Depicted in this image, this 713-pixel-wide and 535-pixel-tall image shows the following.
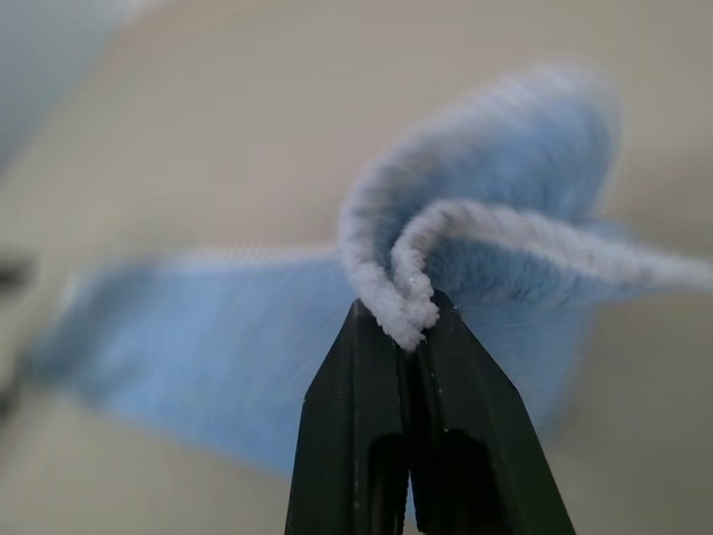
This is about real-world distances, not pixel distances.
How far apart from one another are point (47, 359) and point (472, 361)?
0.371 m

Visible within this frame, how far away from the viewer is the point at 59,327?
34.8cm

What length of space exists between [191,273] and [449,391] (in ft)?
0.852

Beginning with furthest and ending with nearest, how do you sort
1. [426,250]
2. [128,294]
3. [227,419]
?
[128,294] > [227,419] > [426,250]

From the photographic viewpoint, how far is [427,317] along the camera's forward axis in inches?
2.85

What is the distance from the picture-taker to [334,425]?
0.061 m

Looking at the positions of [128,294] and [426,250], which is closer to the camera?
[426,250]

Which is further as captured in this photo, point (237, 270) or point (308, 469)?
point (237, 270)

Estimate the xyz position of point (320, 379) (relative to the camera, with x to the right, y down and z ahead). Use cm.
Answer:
(-0.5, 1.7, 6.8)

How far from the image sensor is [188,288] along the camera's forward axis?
0.285 metres

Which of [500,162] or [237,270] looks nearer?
[500,162]

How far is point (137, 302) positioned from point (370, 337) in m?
0.281

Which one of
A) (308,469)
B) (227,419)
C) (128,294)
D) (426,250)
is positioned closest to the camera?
(308,469)

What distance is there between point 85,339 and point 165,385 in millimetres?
112

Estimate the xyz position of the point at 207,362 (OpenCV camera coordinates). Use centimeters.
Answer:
(-7.9, 5.3, 24.4)

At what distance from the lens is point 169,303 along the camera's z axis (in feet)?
0.941

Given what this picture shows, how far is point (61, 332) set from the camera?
342 millimetres

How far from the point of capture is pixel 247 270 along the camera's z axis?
0.265m

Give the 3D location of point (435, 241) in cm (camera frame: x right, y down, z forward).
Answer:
(1.7, -0.5, 8.6)

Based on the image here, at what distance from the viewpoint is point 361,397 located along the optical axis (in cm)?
6.3

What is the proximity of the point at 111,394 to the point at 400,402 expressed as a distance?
0.886 feet

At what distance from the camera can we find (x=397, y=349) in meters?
0.071
